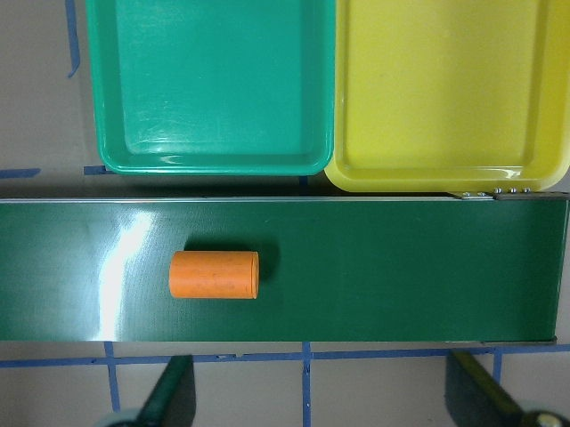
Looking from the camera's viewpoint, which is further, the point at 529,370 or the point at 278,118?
the point at 529,370

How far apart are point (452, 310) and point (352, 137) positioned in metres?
0.211

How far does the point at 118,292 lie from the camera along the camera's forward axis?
1.403 feet

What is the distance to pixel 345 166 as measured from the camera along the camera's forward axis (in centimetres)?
45.6

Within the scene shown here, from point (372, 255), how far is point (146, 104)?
29.1 cm

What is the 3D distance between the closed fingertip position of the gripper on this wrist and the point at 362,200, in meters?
0.263

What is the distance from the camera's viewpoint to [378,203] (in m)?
0.406

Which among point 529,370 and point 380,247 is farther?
point 529,370

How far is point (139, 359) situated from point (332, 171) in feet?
1.100

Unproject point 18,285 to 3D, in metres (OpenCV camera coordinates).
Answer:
(-0.277, 0.074, 0.426)

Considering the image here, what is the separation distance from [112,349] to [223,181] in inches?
10.04

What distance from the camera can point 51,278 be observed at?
1.393 ft

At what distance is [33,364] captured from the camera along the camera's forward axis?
0.519 metres

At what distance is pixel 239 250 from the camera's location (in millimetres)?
419

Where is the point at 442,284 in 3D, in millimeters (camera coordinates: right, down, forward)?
(157, 72, 420)

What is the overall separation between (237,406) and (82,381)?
0.199 m

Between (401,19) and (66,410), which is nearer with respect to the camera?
(401,19)

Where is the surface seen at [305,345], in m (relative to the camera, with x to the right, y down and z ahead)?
(0.022, 0.163, 0.511)

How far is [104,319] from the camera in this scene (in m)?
0.433

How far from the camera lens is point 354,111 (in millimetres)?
453

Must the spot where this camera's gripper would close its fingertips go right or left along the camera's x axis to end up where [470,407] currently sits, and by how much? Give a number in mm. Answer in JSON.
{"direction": "right", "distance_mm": 44}

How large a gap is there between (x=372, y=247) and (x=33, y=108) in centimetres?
39.8

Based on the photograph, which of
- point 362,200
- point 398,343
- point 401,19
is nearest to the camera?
point 362,200

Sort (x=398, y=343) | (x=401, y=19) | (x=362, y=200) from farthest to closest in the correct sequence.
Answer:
(x=398, y=343) → (x=401, y=19) → (x=362, y=200)

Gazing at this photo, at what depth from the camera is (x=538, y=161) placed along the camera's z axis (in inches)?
17.86

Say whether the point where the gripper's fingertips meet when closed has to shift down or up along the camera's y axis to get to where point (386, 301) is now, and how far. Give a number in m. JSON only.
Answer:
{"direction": "down", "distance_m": 0.032}

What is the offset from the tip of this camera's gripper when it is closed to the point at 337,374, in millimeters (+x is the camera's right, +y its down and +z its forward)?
(51, 145, 359)
